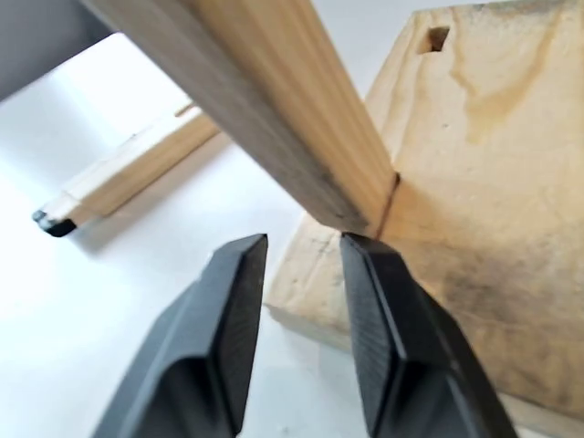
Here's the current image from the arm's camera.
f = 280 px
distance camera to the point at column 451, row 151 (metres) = 0.116
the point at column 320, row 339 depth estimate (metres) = 0.109
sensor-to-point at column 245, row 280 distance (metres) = 0.070
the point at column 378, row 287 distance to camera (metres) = 0.064
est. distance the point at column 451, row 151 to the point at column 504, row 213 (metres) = 0.035
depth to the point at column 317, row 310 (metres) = 0.097
